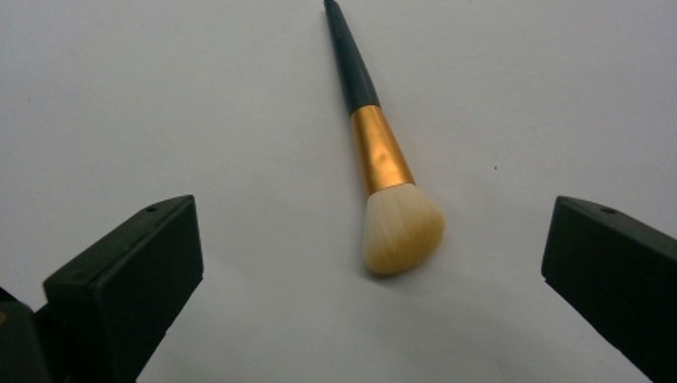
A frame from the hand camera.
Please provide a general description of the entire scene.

A makeup brush with a dark handle, a gold-coloured metallic collar and pale bristles lies on a plain, light-coloured surface. Two dark gripper fingers enter the view from the left and right sides, with the brush positioned between them.

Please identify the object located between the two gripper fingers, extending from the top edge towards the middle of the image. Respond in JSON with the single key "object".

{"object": "makeup brush"}

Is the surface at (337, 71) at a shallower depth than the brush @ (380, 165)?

No.

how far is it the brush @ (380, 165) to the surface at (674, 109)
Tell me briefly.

Looks like 5.9 inches.

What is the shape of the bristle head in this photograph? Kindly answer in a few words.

Rounded and flared, with an angled tip.

